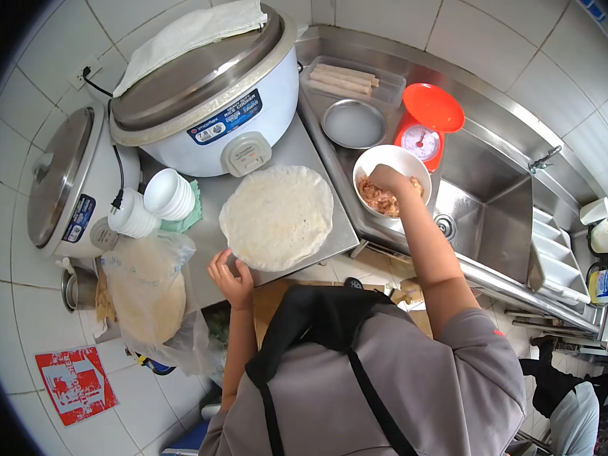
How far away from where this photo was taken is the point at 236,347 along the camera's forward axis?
411mm

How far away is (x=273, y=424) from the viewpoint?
171 mm

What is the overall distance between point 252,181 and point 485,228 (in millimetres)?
973

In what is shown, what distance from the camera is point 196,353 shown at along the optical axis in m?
0.393

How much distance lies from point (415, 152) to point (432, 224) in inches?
11.71

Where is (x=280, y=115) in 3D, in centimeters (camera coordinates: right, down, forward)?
(-5.6, -25.2, 47.8)

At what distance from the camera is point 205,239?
2.019ft

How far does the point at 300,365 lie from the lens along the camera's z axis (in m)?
0.237

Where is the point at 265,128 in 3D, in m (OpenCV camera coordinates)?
(-0.081, -0.202, 0.439)

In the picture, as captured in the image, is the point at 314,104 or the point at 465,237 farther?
the point at 465,237

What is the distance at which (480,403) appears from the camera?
0.118m

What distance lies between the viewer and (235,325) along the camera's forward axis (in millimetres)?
436

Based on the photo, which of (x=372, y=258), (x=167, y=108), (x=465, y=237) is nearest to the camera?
(x=167, y=108)

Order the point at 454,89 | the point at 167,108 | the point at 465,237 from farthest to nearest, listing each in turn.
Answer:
the point at 465,237 > the point at 454,89 > the point at 167,108

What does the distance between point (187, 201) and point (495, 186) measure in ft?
3.771

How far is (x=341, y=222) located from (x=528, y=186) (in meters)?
0.778

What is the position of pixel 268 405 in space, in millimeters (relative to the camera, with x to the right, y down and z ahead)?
(-43, 186, 192)

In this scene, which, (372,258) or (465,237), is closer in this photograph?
(465,237)

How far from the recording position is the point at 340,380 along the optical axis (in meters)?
0.207

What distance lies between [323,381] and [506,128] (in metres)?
0.937

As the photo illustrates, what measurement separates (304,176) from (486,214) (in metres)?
0.885

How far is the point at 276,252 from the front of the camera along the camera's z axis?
19.80 inches

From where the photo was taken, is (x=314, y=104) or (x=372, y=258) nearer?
(x=314, y=104)
